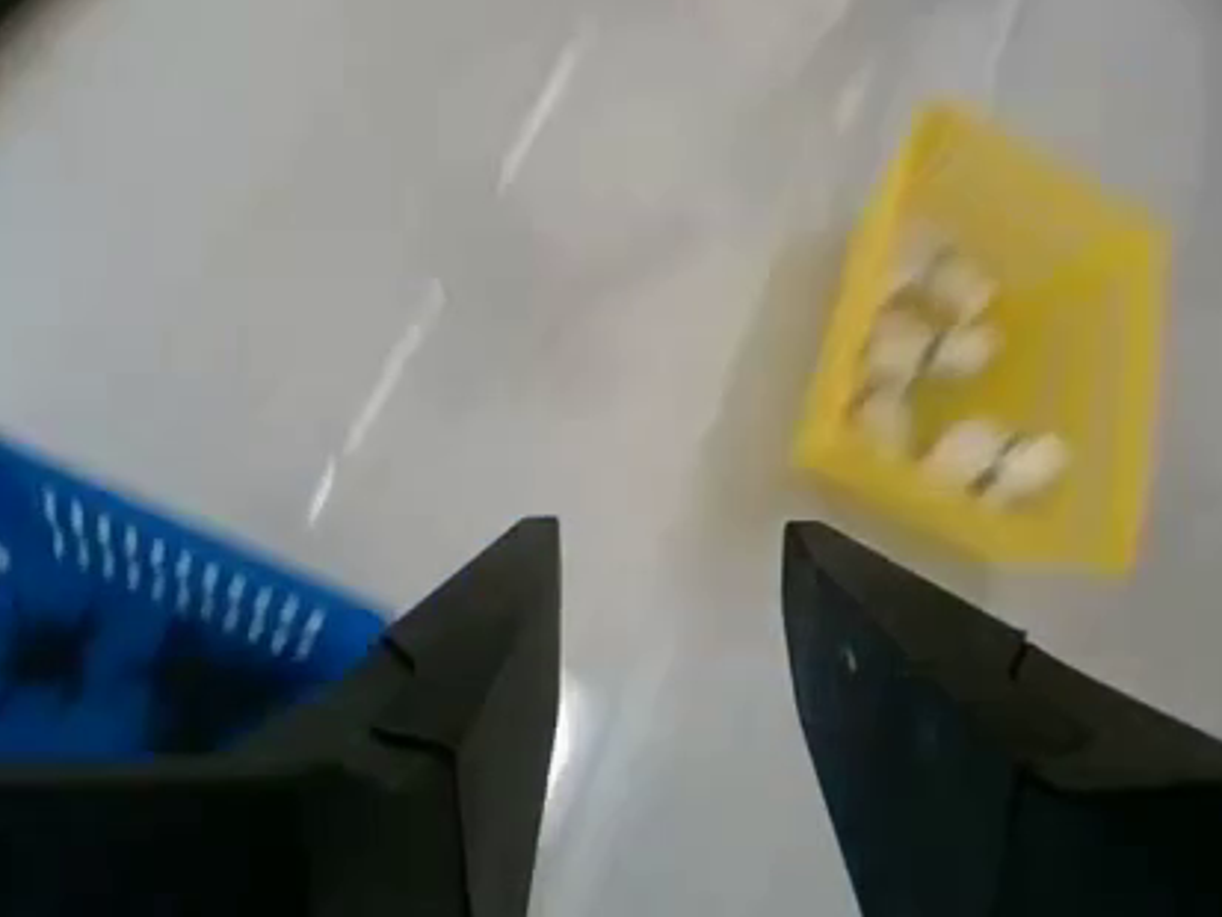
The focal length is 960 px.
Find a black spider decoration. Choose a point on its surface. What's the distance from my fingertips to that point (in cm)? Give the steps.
Where the fingertips would meet: pixel (677, 562), depth ~ 11.0 cm
Black spider decoration: pixel (42, 652), depth ~ 25.2 cm
Ahead = object depth - fingertip depth = 25.2 - 11.0 = 14.2 cm
Right of the fingertips ~ -15.4 cm
Down from the fingertips ~ 4.9 cm
Total distance = sqrt(ahead**2 + right**2 + down**2) = sqrt(14.2**2 + (-15.4)**2 + 4.9**2) = 21.5 cm
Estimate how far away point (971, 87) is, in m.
0.45
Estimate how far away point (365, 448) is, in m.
0.30
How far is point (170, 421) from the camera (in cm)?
28.9
